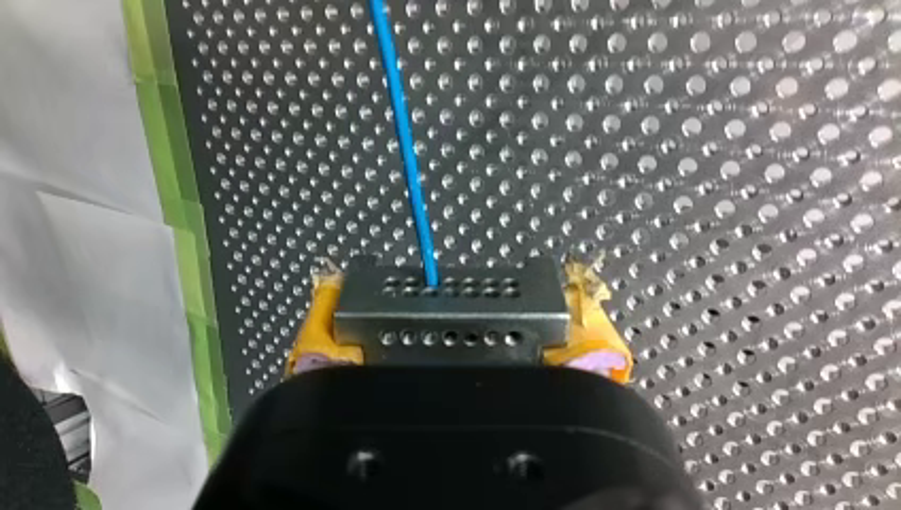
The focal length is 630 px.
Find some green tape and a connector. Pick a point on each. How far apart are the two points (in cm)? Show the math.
Green tape: at (175, 160), depth ~ 52.2 cm
Connector: at (449, 330), depth ~ 11.8 cm
Difference in the image plane ~ 24.3 cm
Depth difference = 52.2 - 11.8 = 40.4 cm
Distance = sqrt(difference in the image plane**2 + depth difference**2) = sqrt(24.3**2 + 40.4**2) = 47.1 cm
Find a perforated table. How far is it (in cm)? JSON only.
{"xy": [691, 160], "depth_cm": 32.6}
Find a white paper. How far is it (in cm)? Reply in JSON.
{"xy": [75, 264], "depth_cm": 65.8}
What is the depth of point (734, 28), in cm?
29.7
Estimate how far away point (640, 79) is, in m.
0.324
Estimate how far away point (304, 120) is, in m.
0.440
